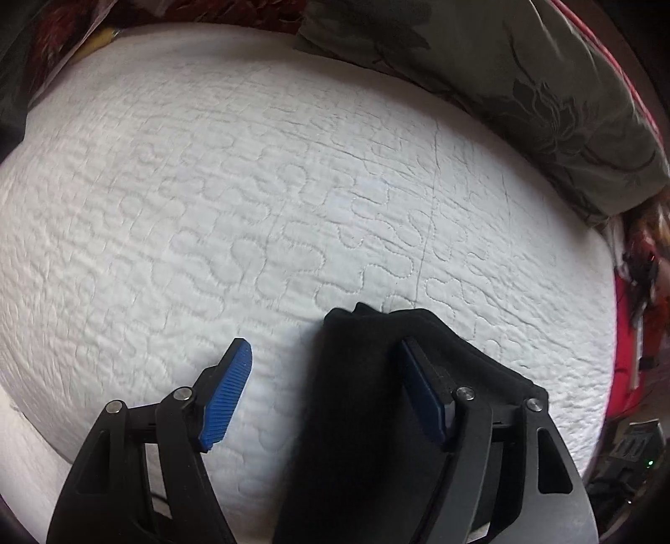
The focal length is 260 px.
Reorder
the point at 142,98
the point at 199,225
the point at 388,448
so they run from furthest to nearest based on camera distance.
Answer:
the point at 142,98
the point at 199,225
the point at 388,448

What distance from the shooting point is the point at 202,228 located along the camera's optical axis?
0.14m

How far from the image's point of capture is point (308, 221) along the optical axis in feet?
0.52

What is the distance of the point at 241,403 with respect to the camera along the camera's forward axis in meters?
0.12

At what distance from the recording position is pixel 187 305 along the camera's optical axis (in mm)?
130

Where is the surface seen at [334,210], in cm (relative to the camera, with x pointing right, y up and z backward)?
(0.7, 4.1, -16.4)

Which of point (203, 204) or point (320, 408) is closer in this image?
point (320, 408)

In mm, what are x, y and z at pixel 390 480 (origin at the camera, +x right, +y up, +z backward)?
(37, -114, -106)

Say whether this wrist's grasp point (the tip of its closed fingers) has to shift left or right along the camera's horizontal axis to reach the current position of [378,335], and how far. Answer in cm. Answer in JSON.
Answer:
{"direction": "right", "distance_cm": 2.9}

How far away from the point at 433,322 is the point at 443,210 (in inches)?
3.71

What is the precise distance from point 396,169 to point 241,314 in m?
0.15

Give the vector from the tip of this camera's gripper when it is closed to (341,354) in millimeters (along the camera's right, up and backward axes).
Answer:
(9, -7, 1)

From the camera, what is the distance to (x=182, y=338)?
0.12 meters

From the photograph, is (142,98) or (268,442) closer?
(268,442)

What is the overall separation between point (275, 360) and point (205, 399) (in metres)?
0.06

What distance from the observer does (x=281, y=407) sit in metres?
0.13

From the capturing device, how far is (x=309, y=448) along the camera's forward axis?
0.12 m

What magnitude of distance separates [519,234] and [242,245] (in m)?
0.26

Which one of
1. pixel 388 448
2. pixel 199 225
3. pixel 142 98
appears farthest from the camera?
pixel 142 98

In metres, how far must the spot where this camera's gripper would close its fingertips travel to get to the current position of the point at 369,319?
0.03

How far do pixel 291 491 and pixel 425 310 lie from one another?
0.453 feet

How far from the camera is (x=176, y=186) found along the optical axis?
0.15m

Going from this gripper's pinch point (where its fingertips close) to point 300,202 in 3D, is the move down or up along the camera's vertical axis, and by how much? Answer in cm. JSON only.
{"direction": "up", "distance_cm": 8.1}

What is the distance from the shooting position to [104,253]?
123 millimetres

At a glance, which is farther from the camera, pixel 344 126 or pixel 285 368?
pixel 344 126

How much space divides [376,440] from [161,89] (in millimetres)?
345

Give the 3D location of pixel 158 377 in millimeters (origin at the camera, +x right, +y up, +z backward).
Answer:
(-92, -58, -114)
